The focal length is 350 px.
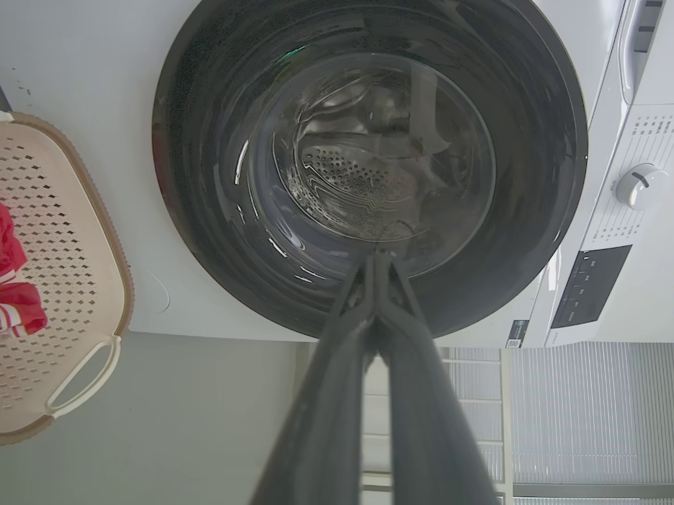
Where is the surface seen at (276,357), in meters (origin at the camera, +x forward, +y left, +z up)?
(1.581, 0.259, -0.451)

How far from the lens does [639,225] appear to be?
0.443 metres

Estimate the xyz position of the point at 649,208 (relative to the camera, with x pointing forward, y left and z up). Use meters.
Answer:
(0.418, -0.414, 0.058)

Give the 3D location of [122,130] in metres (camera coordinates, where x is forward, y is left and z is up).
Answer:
(0.461, 0.263, 0.152)

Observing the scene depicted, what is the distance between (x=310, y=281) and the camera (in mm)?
529

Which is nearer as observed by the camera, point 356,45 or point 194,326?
point 356,45

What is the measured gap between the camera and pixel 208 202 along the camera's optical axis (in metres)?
0.465

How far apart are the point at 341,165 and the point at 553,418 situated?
190.4 centimetres

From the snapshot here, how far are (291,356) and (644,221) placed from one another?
1.584m

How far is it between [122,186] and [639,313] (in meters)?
0.838

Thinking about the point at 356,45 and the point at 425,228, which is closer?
the point at 356,45

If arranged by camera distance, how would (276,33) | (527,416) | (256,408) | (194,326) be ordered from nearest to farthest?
(276,33)
(194,326)
(256,408)
(527,416)

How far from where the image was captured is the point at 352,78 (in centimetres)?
41.3

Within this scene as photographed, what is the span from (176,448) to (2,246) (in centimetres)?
64.5

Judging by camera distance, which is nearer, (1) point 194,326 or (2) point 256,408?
(1) point 194,326

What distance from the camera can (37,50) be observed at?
42.1 centimetres

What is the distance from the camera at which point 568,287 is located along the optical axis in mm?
506

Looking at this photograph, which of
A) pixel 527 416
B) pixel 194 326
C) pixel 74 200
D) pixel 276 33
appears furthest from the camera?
pixel 527 416

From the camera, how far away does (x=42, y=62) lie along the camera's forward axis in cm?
42.8

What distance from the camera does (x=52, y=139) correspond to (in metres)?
0.410

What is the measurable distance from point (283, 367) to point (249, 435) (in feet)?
1.286

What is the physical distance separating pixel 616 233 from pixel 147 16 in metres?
0.635

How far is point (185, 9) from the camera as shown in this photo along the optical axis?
0.373m
